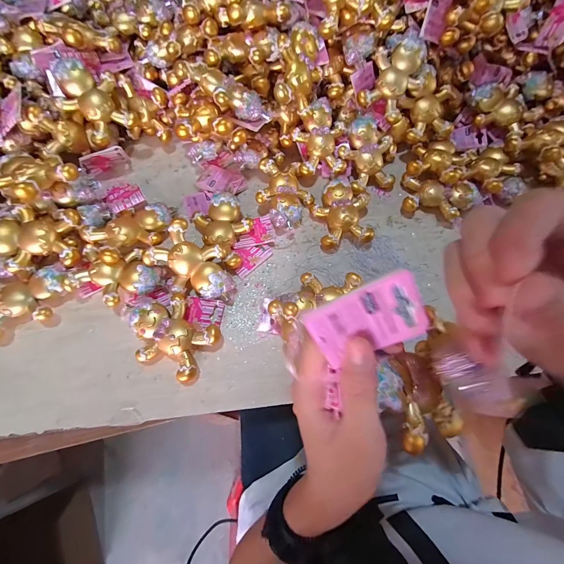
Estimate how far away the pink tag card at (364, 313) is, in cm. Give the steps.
Edges: (313, 341), (421, 294)
Actual size ~ 6.3 cm
Apparent size = sqrt((421 - 313)**2 + (341 - 294)**2) = 118 px
Focal length ~ 290 px
Depth = focal length * actual size / apparent size = 290 * 6.3 / 118 = 15.5 cm
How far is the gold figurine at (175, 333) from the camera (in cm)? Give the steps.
Edges: (138, 298), (215, 345)
Actual size ~ 10.8 cm
Apparent size = sqrt((215 - 138)**2 + (345 - 298)**2) = 90 px
Depth = focal length * actual size / apparent size = 290 * 10.8 / 90 = 34.8 cm
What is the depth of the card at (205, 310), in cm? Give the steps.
Edges: (186, 310), (223, 316)
Actual size ~ 4.8 cm
Apparent size = sqrt((223 - 186)**2 + (316 - 310)**2) = 37 px
Depth = focal length * actual size / apparent size = 290 * 4.8 / 37 = 37.6 cm
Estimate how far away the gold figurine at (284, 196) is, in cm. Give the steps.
Edges: (260, 162), (301, 223)
Actual size ~ 10.9 cm
Apparent size = sqrt((301 - 260)**2 + (223 - 162)**2) = 73 px
Depth = focal length * actual size / apparent size = 290 * 10.9 / 73 = 43.3 cm
